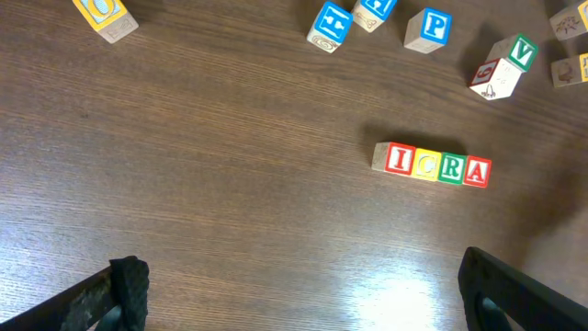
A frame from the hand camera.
how far do the fingers have to go forward to get to the blue block at (x=435, y=28)
1) 25.6 cm 2) 38.1 cm
=> 1
how much up/down does the arm need to go, in the gripper frame, to face the cube at (x=105, y=13) straight on
1) up: 7.8 cm 2) down: 7.8 cm
=> 1
How far left/right must the TCP travel to sit in line with the blue block at (x=435, y=28)?
1) right: 14.2 cm 2) left: 14.2 cm
=> 1
Teleop check — nudging the hand 40 cm forward, would it still be short of the cube at (x=105, y=13)?
1) No 2) Yes
=> 1
How should the TCP move vertically in its camera image, up or down, to point straight at the blue block at (x=435, y=28)?
1) down 2) up
=> 2
